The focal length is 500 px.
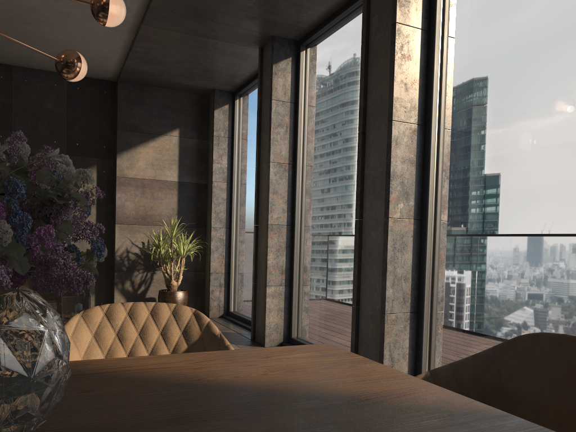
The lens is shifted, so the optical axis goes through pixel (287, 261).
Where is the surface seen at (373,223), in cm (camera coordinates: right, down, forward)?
(57, -26, 329)

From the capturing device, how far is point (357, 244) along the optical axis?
341 cm

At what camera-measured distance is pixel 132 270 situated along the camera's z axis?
6.46 m

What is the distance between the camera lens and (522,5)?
258 cm

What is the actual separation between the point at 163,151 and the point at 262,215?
2.30 metres

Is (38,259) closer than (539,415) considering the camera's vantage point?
Yes

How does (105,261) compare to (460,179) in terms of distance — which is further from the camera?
(105,261)

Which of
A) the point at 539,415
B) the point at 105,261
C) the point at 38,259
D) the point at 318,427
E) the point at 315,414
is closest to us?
the point at 38,259

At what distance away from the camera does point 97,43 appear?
5204mm

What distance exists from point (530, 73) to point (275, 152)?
8.73 ft

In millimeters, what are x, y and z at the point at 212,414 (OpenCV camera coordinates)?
(-112, 228, 740)

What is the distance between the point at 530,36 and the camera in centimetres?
253

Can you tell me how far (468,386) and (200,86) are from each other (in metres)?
5.95

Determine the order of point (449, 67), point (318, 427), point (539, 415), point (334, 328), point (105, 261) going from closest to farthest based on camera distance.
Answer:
point (318, 427) → point (539, 415) → point (449, 67) → point (334, 328) → point (105, 261)

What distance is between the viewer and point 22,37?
201 inches

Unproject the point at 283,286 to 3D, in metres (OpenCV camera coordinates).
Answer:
(-0.05, 0.24, 4.93)

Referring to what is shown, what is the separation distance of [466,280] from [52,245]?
270 cm

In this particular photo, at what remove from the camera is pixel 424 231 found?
125 inches

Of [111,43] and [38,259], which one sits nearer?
[38,259]

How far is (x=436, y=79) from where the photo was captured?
123 inches

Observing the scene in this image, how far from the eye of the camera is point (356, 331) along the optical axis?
3.43m

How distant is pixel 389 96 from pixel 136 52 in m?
3.36

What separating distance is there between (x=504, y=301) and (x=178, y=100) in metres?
5.30
